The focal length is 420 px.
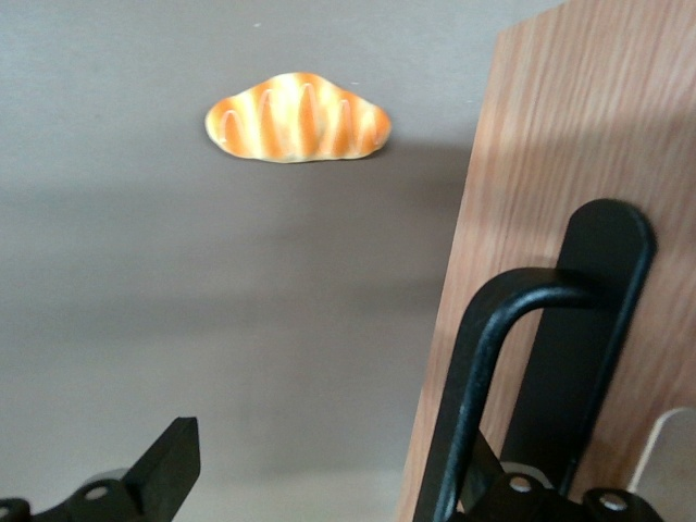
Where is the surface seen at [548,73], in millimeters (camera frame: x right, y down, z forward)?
(68, -67, 145)

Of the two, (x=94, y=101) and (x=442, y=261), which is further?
(x=442, y=261)

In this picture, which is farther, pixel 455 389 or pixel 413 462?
pixel 413 462

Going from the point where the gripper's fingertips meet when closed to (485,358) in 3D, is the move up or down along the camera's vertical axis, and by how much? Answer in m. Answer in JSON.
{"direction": "up", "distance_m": 0.028}

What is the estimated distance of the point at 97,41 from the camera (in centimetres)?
29.2

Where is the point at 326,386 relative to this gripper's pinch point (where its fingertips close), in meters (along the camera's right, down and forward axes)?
(-0.012, 0.064, 0.247)

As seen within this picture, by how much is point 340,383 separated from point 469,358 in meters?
0.314

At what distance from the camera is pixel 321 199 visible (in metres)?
0.352

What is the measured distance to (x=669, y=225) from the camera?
103mm

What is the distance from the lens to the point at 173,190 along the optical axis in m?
0.331

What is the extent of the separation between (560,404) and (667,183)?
0.222ft

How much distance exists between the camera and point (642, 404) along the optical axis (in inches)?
4.20

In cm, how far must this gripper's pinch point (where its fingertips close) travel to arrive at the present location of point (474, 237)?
9.2

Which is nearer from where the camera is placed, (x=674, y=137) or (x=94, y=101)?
(x=674, y=137)

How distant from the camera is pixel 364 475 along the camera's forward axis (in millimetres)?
454

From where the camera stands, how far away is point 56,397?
0.371 meters

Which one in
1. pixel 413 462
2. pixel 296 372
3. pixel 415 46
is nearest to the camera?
pixel 413 462

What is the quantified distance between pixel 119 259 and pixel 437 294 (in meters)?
0.278

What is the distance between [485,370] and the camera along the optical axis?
0.365ft

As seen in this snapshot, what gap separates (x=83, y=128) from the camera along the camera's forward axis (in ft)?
1.010

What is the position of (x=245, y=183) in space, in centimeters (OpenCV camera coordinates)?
(-8.5, -6.8, 33.8)

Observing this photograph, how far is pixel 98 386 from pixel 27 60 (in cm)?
26.3

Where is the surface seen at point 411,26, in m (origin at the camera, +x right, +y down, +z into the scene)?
(0.046, -0.185, 0.322)

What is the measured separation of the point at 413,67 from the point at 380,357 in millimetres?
257

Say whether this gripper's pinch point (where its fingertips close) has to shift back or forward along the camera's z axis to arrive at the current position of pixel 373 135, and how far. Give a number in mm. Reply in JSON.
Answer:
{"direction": "forward", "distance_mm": 152}

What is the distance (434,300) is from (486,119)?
24.1 cm

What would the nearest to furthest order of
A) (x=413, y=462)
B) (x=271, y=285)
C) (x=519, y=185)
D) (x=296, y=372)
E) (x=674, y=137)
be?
(x=674, y=137) < (x=519, y=185) < (x=413, y=462) < (x=271, y=285) < (x=296, y=372)
